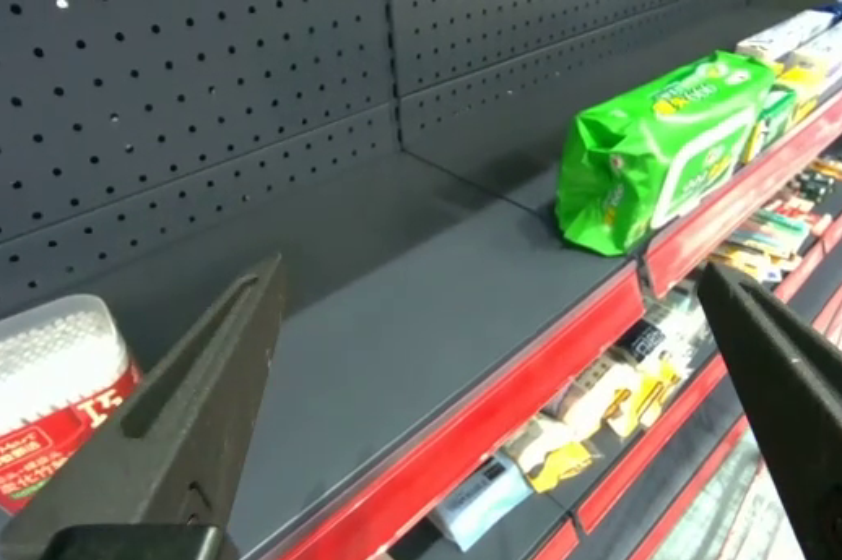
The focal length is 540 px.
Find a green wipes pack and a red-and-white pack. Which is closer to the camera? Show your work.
Green wipes pack: at (660, 145), depth ≈ 37.0 cm
Red-and-white pack: at (26, 396), depth ≈ 26.5 cm
Comparison: 26.5 < 37.0
Answer: red-and-white pack
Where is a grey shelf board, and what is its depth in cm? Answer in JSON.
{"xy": [408, 323], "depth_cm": 38.0}
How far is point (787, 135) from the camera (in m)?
0.582
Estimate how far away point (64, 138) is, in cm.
41.7
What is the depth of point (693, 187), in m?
0.425
